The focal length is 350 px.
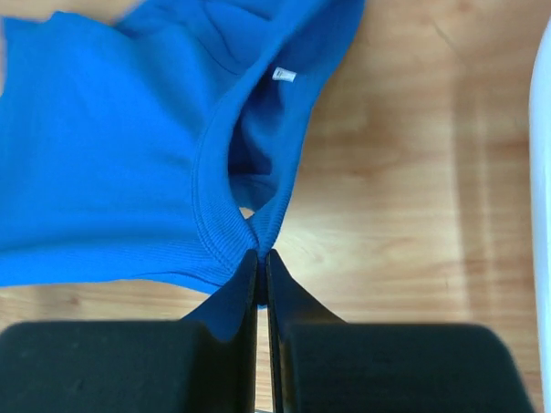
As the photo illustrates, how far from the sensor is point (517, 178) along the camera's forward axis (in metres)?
0.275

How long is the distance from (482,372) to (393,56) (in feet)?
1.021

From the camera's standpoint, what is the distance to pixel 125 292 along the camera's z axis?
443 millimetres

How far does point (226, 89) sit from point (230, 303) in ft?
0.964

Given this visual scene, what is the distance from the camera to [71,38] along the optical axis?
1.329 ft

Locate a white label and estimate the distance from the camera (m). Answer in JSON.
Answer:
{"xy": [284, 77], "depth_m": 0.306}

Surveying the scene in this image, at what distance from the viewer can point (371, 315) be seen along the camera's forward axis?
0.329m

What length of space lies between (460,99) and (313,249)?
0.178 m

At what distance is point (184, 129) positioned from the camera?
0.354 m

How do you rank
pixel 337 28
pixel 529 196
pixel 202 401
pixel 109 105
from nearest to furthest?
pixel 202 401 → pixel 529 196 → pixel 337 28 → pixel 109 105

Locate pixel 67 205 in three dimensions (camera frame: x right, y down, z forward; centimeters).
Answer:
(-24.8, -0.1, 41.1)

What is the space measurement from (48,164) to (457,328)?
1.666 feet

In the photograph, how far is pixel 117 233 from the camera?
14.53 inches

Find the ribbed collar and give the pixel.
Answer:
(211, 219)

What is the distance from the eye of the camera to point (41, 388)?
2.9 cm

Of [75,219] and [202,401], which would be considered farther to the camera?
[75,219]

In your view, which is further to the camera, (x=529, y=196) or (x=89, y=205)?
(x=89, y=205)

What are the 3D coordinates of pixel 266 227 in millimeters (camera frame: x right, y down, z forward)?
(-4, 10, 165)

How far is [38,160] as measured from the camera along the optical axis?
17.39 inches
